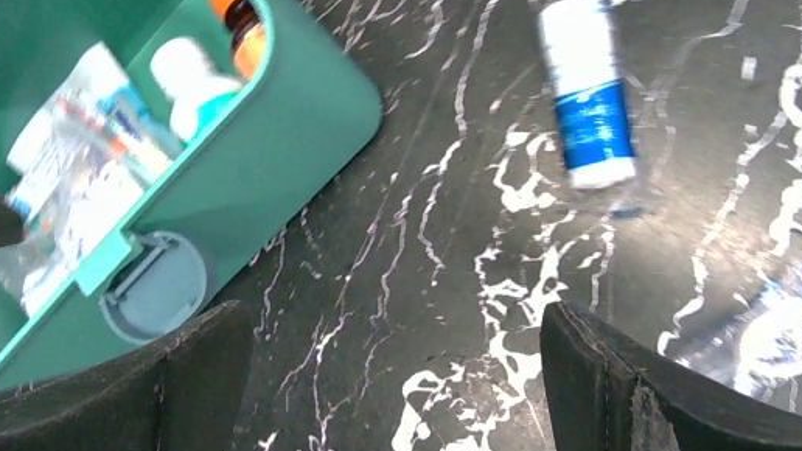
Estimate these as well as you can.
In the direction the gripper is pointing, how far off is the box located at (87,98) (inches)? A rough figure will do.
Moving straight along its axis, the tool tip reaches the level of the box located at (87,98) after 8 inches.

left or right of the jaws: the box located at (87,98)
From the hand's current position, the box located at (87,98) is to the left.

